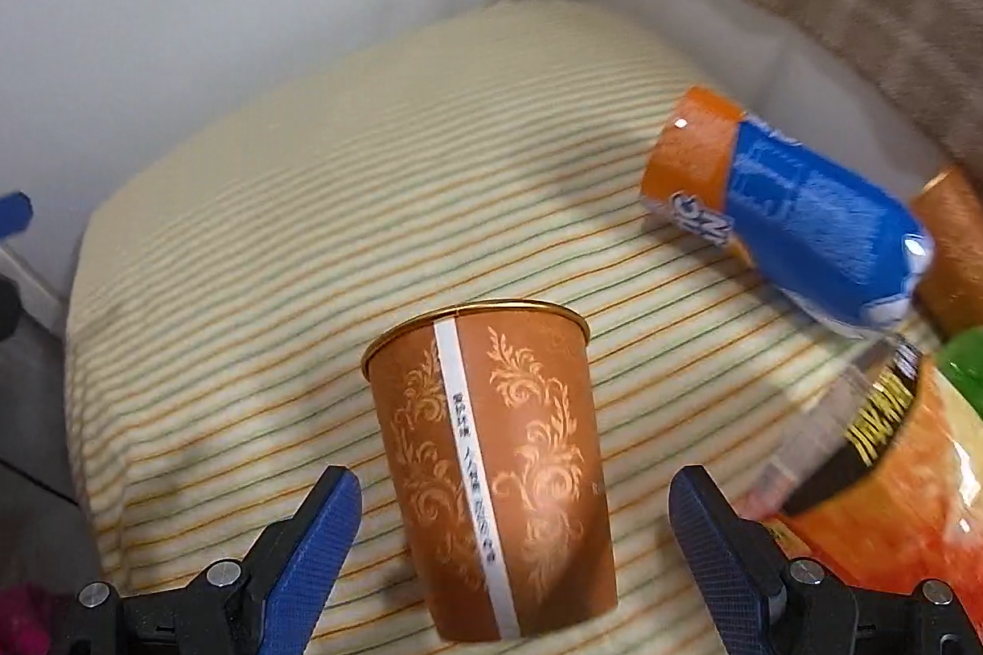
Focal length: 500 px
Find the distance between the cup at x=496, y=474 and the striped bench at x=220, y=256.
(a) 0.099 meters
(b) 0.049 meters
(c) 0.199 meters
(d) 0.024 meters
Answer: (c)
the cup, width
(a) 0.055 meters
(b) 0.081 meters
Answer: (a)
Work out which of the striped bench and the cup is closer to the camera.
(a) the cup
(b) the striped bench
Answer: (a)
